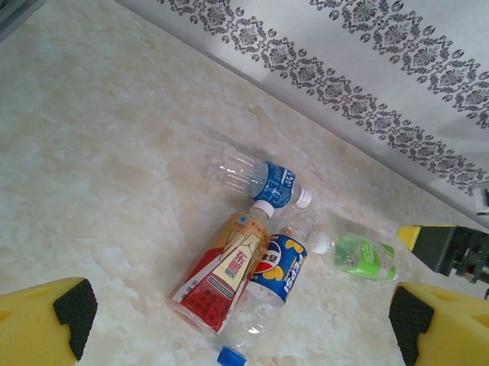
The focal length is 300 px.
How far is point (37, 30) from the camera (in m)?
0.42
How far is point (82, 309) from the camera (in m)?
0.09
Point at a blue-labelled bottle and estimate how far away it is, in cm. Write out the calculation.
Location: (263, 181)
Endpoints: (210, 158), (310, 201)
Size in the image = √((310 − 210)² + (201 − 158)²) = 109 px
True size ≈ 16.7 cm
Distance from the camera = focal length × true size / size in the image = 300 × 16.7 / 109 = 46.0 cm
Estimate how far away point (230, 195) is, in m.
0.46
